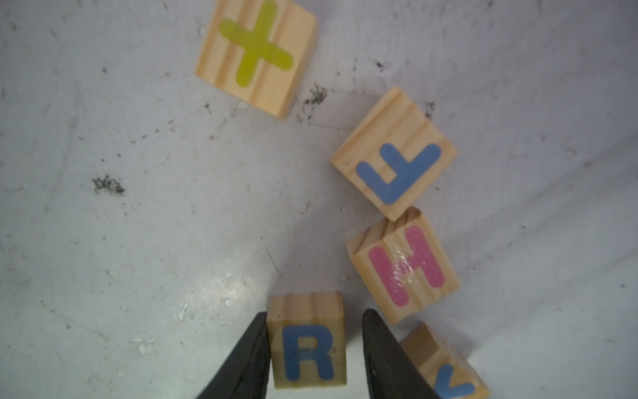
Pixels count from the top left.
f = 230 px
Query: Depth check: which is nearer the camera, the green plus at pixel <255, 56> or the point at <466, 262>? Reply in plain English.
Result: Between the green plus at pixel <255, 56> and the point at <466, 262>, the one that comes first in depth is the green plus at pixel <255, 56>.
Query: Work out how far the point at <549, 111> is from the camera's viewpoint. Give it in centimetres. Reply in plain English.
Result: Along the camera's viewing axis, the point at <549, 111> is 8.5 centimetres out.
Query: What is the depth value of the point at <53, 167>, in centimetres? Reply in plain English.
Result: The camera depth at the point at <53, 167> is 8.8 centimetres.
Query: Quick sanity check: the point at <149, 13> more than 3.8 centimetres out from the camera?
Result: Yep
Query: Estimate the true distance between the point at <363, 86> and the green plus at pixel <255, 56>. Give it in centimetres. Reply in plain English.
Result: The straight-line distance between the point at <363, 86> and the green plus at pixel <255, 56> is 3.9 centimetres.
